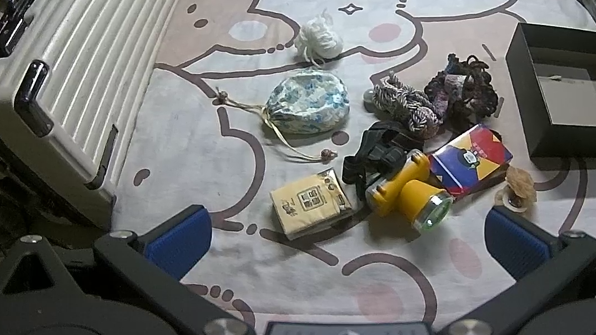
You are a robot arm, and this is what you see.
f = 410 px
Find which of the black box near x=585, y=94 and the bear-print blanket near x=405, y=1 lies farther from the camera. The bear-print blanket.
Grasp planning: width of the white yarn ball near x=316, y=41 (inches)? ~2.2 inches.
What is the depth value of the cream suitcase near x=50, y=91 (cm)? ~35.9 centimeters.
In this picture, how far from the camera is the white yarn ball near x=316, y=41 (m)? ~0.555 meters.
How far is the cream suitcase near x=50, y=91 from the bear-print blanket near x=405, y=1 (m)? ~0.535 meters.
